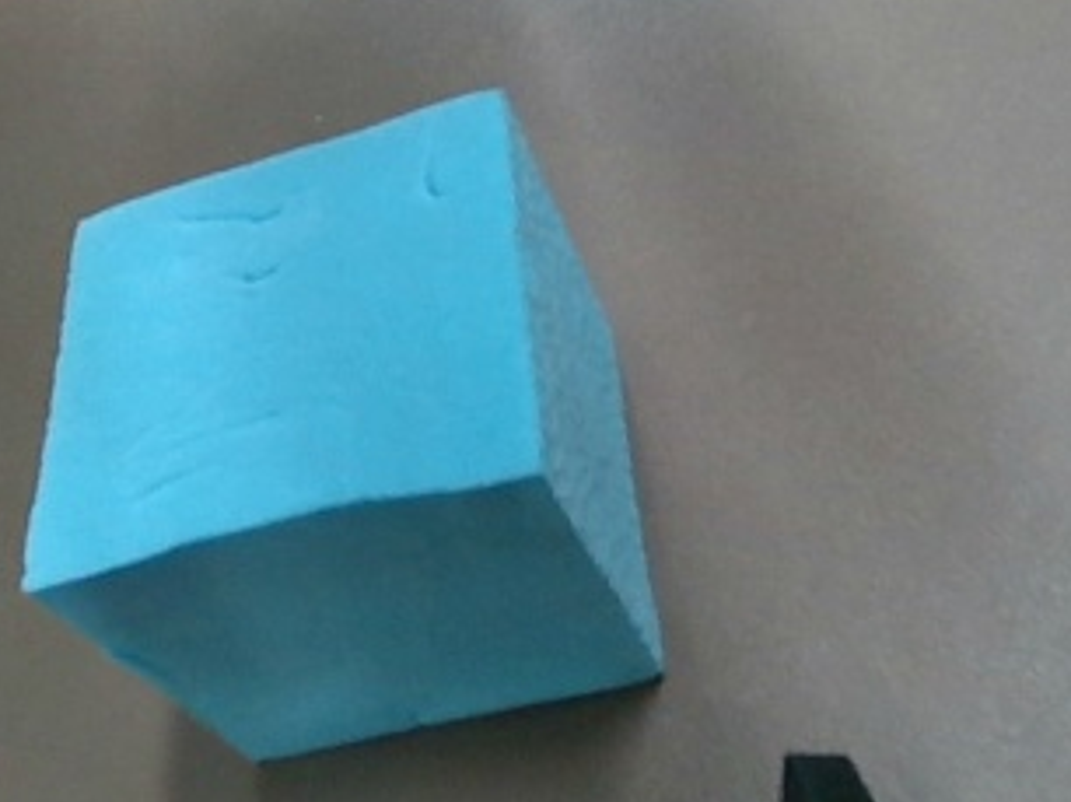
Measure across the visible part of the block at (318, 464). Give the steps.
Real size ≈ 8.1 cm
Endpoints: (257, 165), (375, 735)
Size in pixels = √((375 − 257)² + (735 − 165)²) = 582 px
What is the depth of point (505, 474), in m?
0.145
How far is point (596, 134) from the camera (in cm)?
25.2
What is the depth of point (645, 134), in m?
0.248
